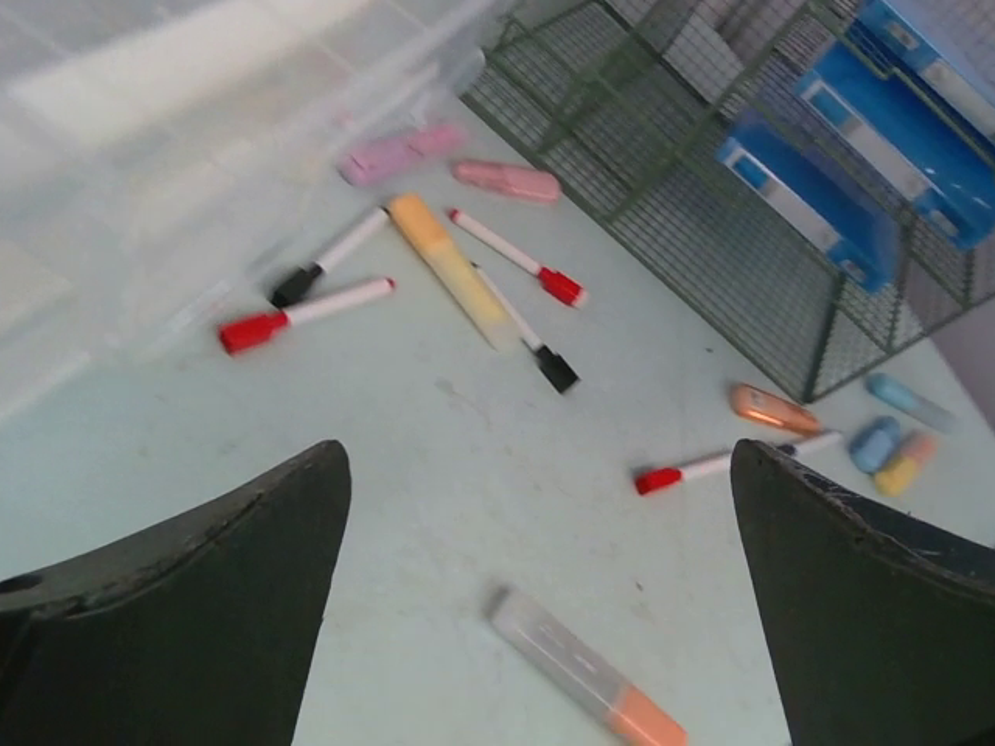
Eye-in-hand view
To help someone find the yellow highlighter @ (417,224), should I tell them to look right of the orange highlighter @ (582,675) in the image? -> no
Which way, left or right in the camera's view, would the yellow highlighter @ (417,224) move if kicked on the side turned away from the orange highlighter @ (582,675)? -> right
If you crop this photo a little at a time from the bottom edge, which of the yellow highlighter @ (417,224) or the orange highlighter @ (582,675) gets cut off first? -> the orange highlighter
